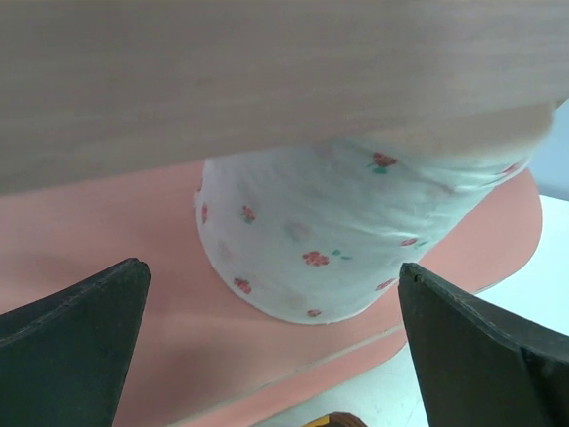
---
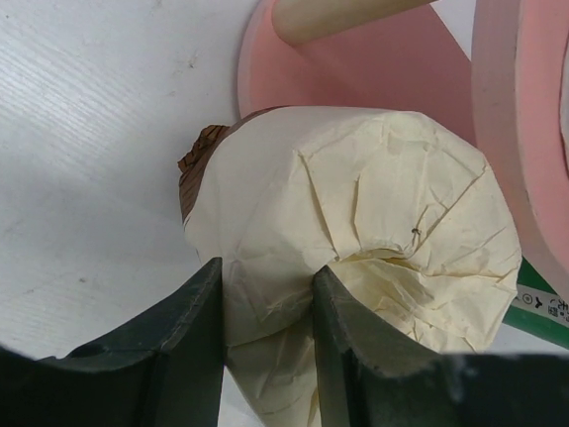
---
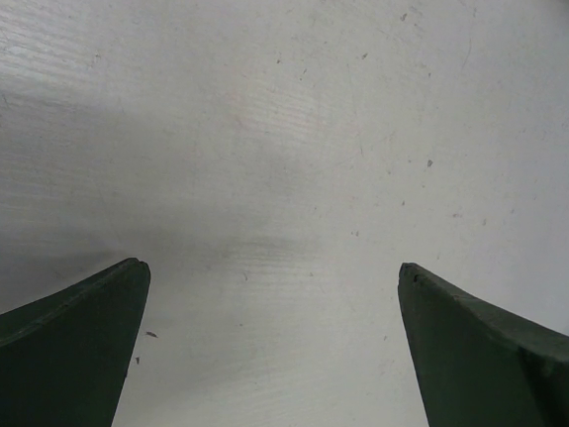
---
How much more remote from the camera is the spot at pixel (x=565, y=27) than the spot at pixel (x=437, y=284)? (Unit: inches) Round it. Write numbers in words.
eight inches

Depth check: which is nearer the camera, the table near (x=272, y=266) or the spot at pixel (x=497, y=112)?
the table near (x=272, y=266)

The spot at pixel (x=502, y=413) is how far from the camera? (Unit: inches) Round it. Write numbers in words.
three inches

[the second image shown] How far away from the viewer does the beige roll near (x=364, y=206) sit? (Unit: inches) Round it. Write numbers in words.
five inches

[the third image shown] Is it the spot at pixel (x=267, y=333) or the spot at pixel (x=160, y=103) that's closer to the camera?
the spot at pixel (x=160, y=103)

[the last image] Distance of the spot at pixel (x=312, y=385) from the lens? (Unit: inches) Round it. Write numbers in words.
ten inches

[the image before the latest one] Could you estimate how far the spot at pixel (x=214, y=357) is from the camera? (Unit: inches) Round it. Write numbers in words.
five inches

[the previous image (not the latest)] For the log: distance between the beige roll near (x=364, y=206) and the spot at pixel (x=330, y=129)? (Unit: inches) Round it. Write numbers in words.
one inch

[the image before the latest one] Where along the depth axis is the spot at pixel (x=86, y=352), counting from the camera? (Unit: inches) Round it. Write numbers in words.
three inches

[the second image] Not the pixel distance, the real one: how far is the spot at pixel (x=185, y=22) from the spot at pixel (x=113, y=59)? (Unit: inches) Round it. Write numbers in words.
two inches

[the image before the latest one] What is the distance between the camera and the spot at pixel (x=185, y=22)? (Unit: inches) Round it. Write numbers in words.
ten inches

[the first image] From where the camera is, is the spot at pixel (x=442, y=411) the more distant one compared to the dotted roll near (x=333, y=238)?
no

